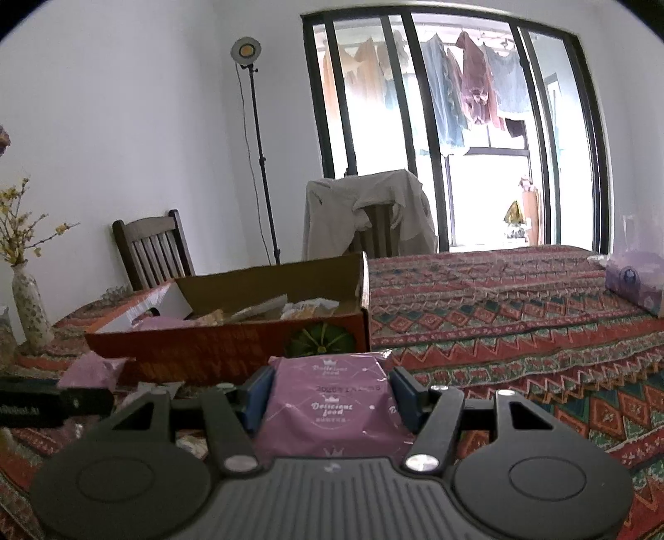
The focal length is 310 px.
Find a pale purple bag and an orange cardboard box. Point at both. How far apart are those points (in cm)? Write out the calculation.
Pale purple bag: pixel (333, 406), depth ≈ 11.1 cm
Orange cardboard box: pixel (194, 355), depth ≈ 26.0 cm
Difference across the image ≈ 12.7 cm
Depth difference = 26.0 - 11.1 = 14.9 cm
Distance = √(difference across the image² + depth difference²) = √(12.7² + 14.9²) = 19.6 cm
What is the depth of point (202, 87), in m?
1.390
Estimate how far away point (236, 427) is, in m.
0.070
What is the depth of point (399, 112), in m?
1.786
